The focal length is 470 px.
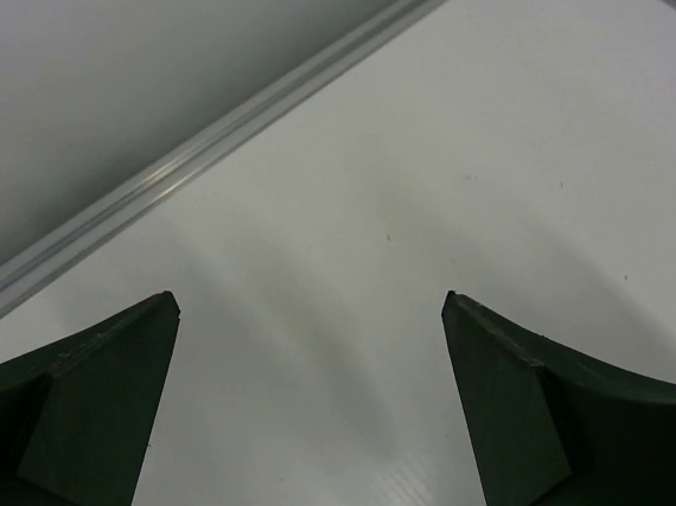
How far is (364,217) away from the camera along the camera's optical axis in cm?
31.1

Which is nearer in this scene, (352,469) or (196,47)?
(352,469)

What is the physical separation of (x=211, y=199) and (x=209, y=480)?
173 mm

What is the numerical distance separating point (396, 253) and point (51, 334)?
0.22 m

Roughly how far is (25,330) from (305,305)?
17.4 centimetres

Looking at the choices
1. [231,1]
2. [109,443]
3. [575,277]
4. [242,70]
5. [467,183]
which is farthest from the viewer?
[242,70]

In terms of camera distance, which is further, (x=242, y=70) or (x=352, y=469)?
(x=242, y=70)

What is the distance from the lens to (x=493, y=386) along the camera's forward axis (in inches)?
4.26

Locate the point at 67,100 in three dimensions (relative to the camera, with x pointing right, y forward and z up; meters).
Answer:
(-0.199, 0.333, 0.112)

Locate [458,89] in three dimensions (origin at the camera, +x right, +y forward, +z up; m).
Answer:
(0.091, 0.350, 0.124)

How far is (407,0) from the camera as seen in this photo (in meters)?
0.42

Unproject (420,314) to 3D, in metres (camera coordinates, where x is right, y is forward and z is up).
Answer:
(0.051, 0.288, -0.038)

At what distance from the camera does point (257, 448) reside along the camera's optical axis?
260mm

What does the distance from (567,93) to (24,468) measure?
388mm

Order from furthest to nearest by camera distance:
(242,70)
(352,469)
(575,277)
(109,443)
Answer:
1. (242,70)
2. (575,277)
3. (352,469)
4. (109,443)

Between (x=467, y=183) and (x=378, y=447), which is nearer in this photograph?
(x=378, y=447)

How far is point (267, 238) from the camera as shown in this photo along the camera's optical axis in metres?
0.30

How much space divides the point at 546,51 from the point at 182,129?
0.32 m

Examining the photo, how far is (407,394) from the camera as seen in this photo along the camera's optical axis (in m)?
0.27

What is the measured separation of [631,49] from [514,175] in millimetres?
159

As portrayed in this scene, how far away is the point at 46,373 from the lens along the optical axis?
8.4 centimetres

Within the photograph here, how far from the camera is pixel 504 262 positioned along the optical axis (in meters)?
0.30

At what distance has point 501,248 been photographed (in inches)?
11.99
